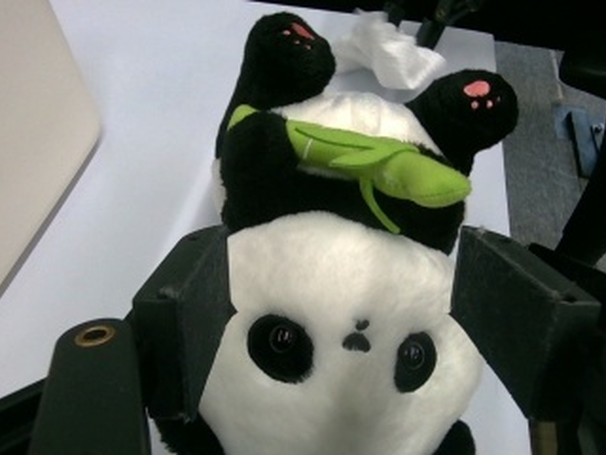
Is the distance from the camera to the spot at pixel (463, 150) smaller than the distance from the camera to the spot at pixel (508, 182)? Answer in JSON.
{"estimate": true}
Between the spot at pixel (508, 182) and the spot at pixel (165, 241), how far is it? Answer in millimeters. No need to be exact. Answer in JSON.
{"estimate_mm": 1173}
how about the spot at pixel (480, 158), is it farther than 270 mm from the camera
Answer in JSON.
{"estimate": true}
